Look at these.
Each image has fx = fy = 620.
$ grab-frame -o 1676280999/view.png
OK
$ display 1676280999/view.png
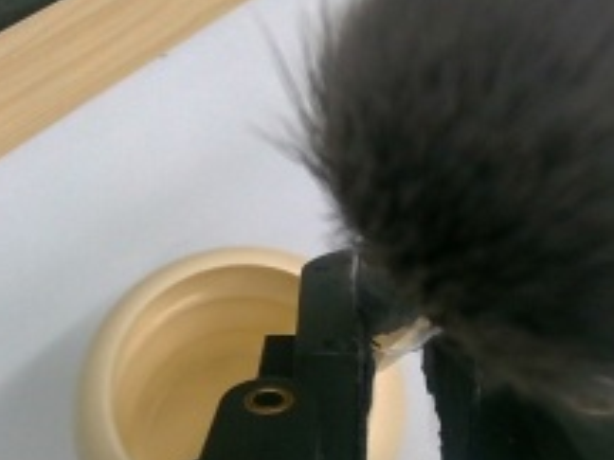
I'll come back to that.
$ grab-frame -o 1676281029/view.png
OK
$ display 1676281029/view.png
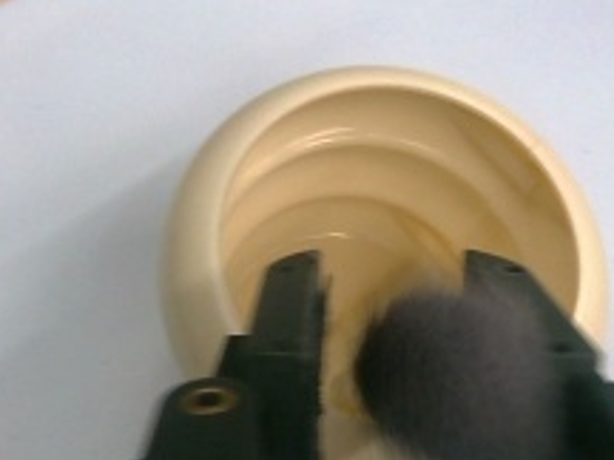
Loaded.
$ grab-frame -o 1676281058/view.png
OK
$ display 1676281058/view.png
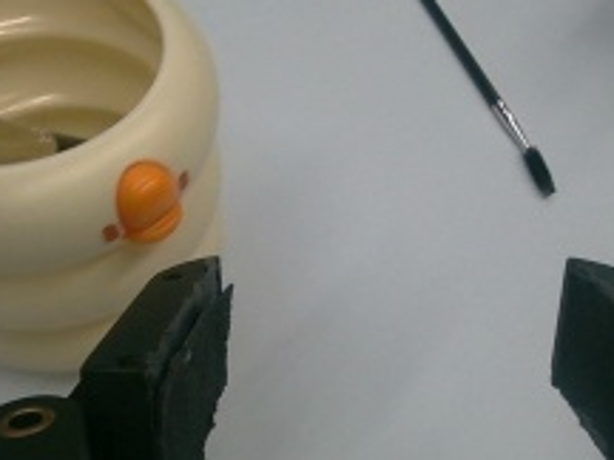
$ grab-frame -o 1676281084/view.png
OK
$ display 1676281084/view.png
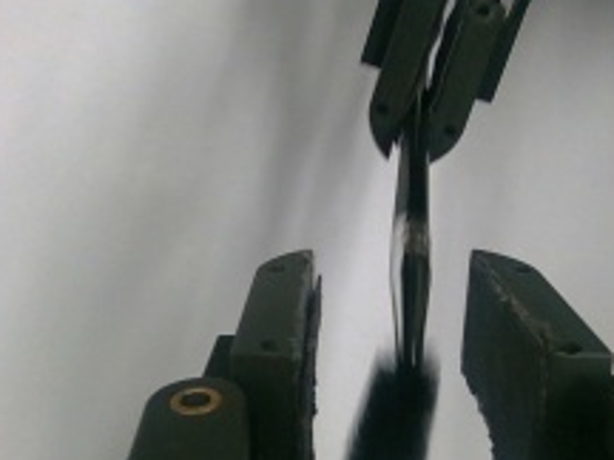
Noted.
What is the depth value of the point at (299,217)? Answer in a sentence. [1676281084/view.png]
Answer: In camera coordinates, the point at (299,217) has a depth of 21.4cm.
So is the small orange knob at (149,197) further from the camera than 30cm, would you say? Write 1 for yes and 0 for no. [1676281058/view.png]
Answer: 0
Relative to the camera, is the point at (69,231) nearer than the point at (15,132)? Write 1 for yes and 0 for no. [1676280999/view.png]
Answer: 1
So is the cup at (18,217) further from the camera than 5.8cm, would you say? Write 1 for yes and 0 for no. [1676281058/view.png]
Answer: 1
